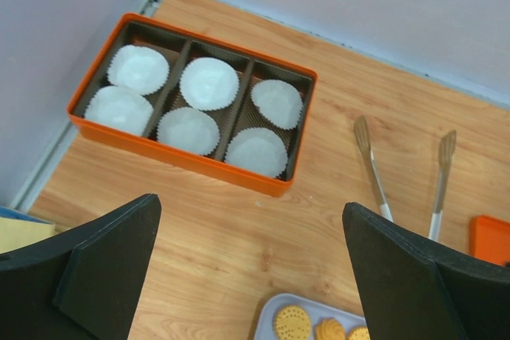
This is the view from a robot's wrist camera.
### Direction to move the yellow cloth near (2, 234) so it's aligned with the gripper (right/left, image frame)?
right

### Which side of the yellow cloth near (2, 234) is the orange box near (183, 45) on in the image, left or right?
right

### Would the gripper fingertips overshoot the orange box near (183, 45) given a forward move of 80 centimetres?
Yes

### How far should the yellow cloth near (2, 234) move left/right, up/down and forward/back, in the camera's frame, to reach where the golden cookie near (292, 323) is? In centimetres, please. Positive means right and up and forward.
34.9, -11.8, 2.7

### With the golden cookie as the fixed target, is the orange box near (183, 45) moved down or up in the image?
down

